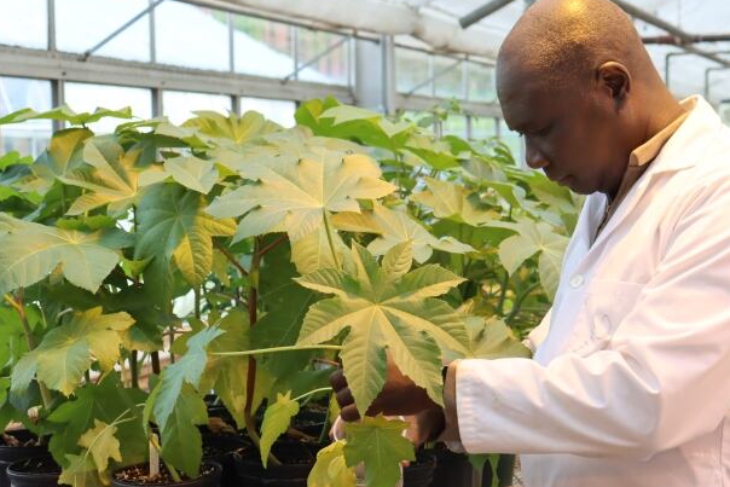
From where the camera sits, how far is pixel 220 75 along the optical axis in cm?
561

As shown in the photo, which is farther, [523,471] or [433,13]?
[433,13]

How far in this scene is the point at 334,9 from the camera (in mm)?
5305

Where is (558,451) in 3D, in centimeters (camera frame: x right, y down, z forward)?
(21, 22, 113)

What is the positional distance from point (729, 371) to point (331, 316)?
465 millimetres

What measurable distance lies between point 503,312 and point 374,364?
0.95 metres

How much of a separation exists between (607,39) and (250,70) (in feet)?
16.1

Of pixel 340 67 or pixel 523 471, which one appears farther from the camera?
pixel 340 67

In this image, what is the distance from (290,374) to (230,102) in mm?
4285

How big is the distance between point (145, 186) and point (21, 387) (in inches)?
14.5

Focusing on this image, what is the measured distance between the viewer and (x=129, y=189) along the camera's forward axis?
183cm

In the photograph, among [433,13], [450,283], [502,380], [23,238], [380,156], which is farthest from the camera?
[433,13]

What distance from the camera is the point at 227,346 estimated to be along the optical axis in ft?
5.53

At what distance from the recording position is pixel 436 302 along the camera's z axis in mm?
1362

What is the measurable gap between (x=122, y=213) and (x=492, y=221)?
653mm

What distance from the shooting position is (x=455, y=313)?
137 cm

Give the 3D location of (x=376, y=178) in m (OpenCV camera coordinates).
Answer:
(0.02, -0.10, 1.70)

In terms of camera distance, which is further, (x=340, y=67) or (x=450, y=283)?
(x=340, y=67)

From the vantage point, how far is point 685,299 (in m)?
1.09

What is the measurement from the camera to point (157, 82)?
5104 millimetres

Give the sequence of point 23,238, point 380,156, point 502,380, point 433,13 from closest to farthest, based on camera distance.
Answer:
point 502,380
point 23,238
point 380,156
point 433,13

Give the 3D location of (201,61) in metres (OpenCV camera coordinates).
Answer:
(-0.83, -0.93, 5.51)

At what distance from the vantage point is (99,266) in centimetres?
161
